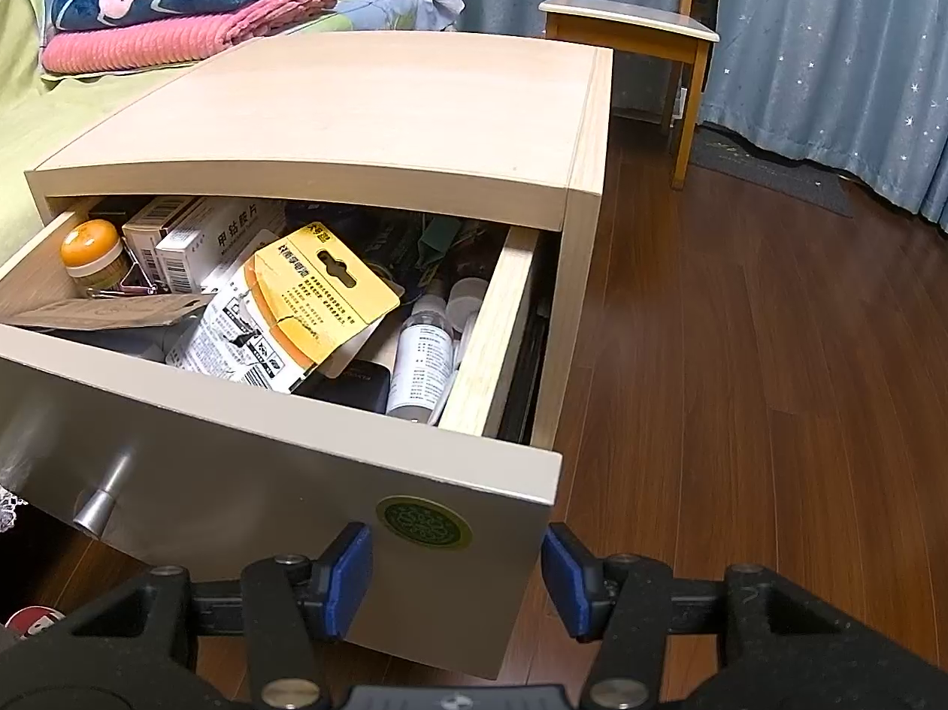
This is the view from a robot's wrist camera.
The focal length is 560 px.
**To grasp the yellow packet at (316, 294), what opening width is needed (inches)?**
2.1 inches.

